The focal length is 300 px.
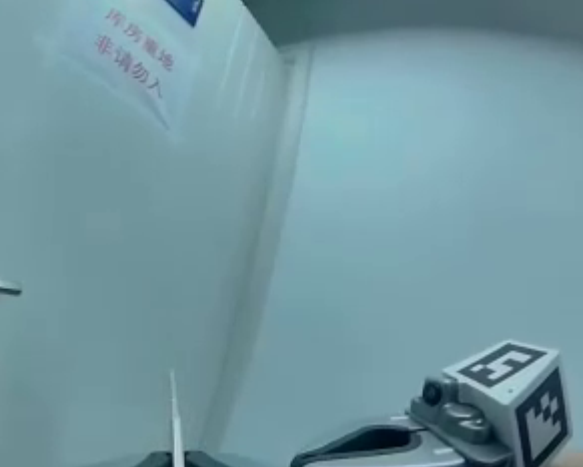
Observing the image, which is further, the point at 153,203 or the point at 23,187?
the point at 153,203

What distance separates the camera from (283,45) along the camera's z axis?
125.7cm

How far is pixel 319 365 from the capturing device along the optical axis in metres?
0.85

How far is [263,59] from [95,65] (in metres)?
0.68

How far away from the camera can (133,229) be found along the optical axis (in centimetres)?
56.7

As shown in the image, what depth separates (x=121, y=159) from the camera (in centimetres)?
54.4

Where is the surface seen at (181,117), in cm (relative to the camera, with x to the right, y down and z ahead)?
(-24.4, -28.9, 70.0)

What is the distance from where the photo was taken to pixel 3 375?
295 mm

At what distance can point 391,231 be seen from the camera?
938mm

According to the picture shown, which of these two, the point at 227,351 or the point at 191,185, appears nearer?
the point at 191,185

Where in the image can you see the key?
(177, 437)

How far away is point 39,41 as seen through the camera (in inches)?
15.10

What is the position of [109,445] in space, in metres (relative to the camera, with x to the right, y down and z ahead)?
(-0.377, 0.469, 0.473)

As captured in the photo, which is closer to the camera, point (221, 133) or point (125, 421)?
point (125, 421)

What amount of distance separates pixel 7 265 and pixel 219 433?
81.0cm

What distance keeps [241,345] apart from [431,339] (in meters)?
0.55

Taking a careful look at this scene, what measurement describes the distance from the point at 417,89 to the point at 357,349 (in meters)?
0.87

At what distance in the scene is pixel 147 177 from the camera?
23.79 inches
